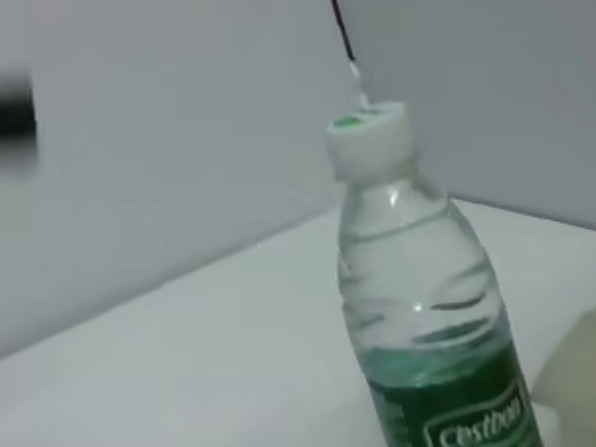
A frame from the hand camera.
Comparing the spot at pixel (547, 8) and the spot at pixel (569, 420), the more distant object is the spot at pixel (547, 8).
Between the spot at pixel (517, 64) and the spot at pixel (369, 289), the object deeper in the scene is the spot at pixel (517, 64).
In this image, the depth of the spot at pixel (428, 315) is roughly 43.2 centimetres.
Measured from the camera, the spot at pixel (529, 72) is 74.7 centimetres away.
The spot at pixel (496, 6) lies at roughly 74.9 centimetres from the camera.
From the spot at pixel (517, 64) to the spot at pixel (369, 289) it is 35.7 centimetres.
